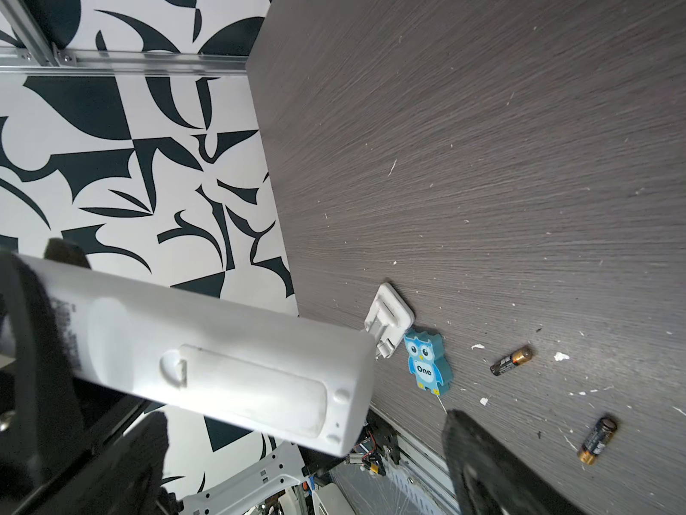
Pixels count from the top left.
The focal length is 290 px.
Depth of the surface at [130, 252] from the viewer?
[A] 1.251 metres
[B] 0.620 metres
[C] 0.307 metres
B
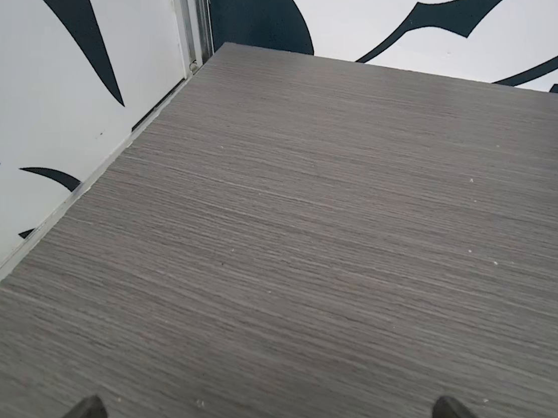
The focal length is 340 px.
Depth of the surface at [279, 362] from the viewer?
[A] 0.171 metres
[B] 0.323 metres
A
